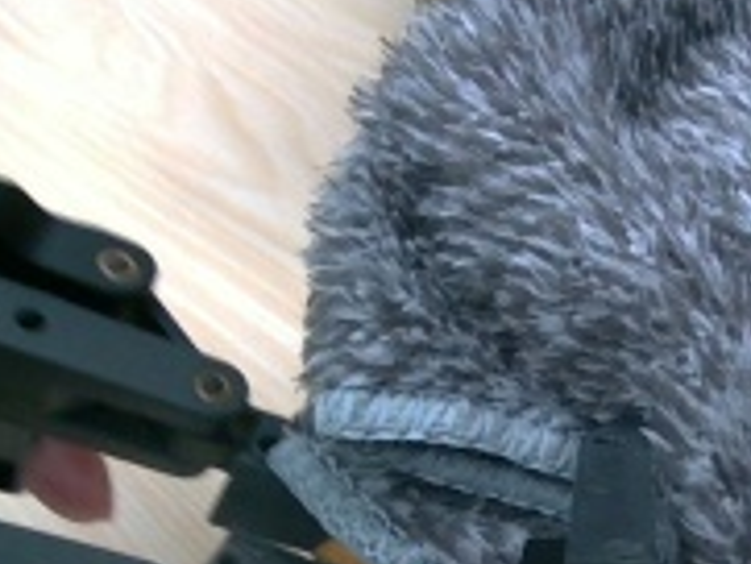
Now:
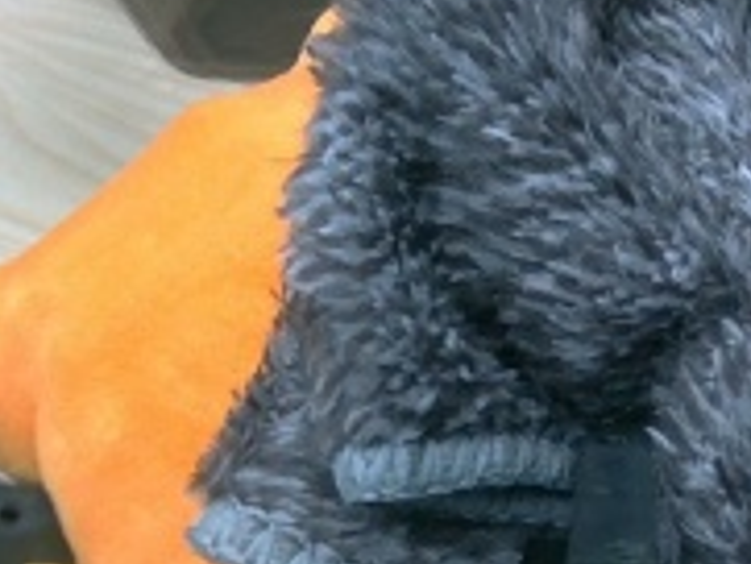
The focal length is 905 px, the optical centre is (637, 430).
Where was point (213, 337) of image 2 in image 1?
out of view
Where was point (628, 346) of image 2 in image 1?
moved
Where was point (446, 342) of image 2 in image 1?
moved
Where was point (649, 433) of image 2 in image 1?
moved
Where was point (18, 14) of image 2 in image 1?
[314, 33]
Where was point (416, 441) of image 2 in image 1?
moved
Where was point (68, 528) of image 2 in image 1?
out of view
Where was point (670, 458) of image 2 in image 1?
moved
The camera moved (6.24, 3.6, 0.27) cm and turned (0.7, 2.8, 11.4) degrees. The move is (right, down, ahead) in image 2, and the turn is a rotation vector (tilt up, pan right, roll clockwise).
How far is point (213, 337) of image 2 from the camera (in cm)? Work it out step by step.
Match in image 1: out of view, so can't triangulate
Depth ~ 11.9 cm
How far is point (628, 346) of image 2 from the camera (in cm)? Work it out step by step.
Match in image 1: it moved, so can't triangulate
Depth ~ 9.2 cm
